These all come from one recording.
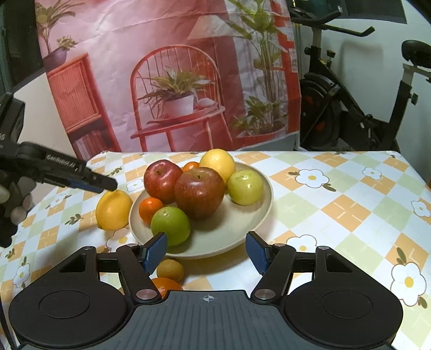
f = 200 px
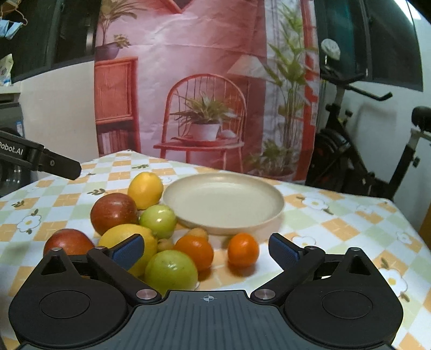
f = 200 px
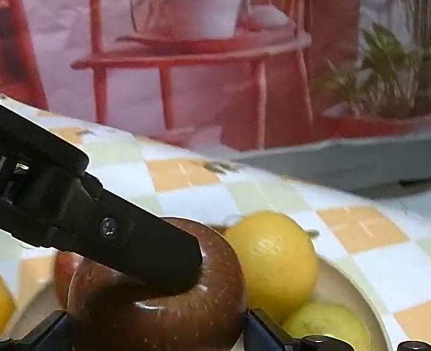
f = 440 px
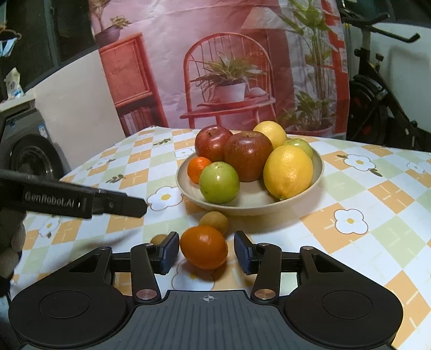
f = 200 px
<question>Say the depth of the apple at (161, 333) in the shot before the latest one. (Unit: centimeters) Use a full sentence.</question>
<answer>The distance between the camera and the apple at (161, 333) in the shot before the latest one comes out to 11.4 centimeters.</answer>
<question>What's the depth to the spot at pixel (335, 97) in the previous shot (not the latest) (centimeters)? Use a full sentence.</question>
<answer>Relative to the camera, the spot at pixel (335, 97) in the previous shot (not the latest) sits at a depth of 93.7 centimeters.</answer>
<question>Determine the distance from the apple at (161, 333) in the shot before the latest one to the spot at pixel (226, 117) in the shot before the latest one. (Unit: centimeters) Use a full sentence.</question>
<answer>The spot at pixel (226, 117) in the shot before the latest one lies at a distance from the apple at (161, 333) in the shot before the latest one of about 80.8 centimeters.</answer>
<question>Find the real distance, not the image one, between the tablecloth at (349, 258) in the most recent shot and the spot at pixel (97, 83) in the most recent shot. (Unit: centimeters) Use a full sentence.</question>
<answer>A straight line from the tablecloth at (349, 258) in the most recent shot to the spot at pixel (97, 83) in the most recent shot would be 133.0 centimeters long.</answer>
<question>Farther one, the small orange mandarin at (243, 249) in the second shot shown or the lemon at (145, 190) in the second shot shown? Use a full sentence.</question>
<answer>Depth comparison of the small orange mandarin at (243, 249) in the second shot shown and the lemon at (145, 190) in the second shot shown: the farther is the lemon.</answer>
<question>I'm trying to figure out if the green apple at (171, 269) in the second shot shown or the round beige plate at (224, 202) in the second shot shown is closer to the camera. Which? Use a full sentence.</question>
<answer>Of the green apple at (171, 269) in the second shot shown and the round beige plate at (224, 202) in the second shot shown, the one in front from the camera's view is the green apple.</answer>
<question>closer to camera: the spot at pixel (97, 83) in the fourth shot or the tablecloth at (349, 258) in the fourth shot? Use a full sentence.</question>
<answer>Of the tablecloth at (349, 258) in the fourth shot and the spot at pixel (97, 83) in the fourth shot, the one nearer the lens is the tablecloth at (349, 258) in the fourth shot.</answer>
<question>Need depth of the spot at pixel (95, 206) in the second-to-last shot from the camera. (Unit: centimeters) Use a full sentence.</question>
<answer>The spot at pixel (95, 206) in the second-to-last shot appears at a camera distance of 9.9 centimeters.</answer>
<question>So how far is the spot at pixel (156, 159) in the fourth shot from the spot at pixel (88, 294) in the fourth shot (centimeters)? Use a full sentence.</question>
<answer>The segment joining the spot at pixel (156, 159) in the fourth shot and the spot at pixel (88, 294) in the fourth shot has a length of 36.9 centimeters.</answer>
